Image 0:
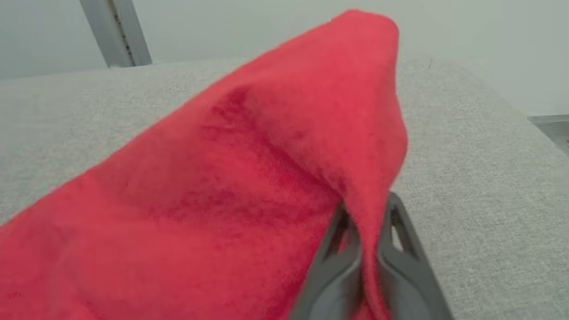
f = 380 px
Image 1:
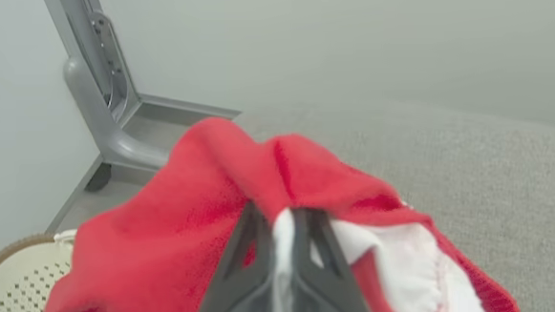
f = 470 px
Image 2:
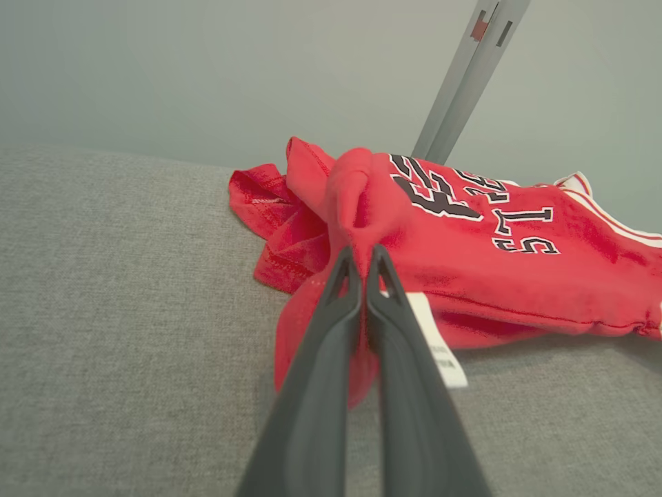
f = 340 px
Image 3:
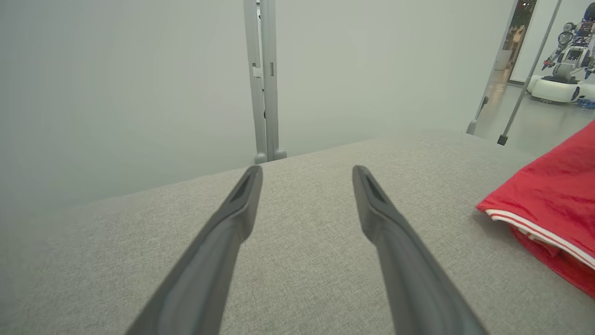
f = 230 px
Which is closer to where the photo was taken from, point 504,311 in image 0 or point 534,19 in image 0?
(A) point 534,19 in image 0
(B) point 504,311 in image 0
B
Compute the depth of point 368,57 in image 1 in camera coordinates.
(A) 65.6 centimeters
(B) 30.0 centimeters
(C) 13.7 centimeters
A
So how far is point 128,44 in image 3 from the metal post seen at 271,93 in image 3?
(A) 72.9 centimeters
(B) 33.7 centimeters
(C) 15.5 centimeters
B
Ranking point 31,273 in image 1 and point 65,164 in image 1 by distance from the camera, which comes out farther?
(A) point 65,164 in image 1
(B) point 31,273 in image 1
A
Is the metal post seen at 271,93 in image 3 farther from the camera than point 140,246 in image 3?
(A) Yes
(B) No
A
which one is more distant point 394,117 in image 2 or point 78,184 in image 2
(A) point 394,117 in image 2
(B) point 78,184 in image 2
A
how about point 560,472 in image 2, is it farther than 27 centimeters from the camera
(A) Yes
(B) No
B
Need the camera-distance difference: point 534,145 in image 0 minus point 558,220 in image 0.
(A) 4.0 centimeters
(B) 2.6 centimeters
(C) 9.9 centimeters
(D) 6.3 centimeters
D
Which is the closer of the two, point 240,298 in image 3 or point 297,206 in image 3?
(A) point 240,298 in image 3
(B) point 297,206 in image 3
A
